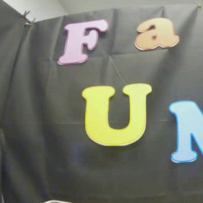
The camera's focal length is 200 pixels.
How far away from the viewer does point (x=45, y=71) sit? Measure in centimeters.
Approx. 121.1 centimeters

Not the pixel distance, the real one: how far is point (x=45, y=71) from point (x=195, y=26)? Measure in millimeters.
Approx. 1001 millimeters

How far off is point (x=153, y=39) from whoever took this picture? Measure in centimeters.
Approx. 111.4 centimeters

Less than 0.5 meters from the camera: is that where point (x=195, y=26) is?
No

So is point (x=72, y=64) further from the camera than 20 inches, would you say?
Yes

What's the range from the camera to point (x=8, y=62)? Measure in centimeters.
Approx. 125.2 centimeters

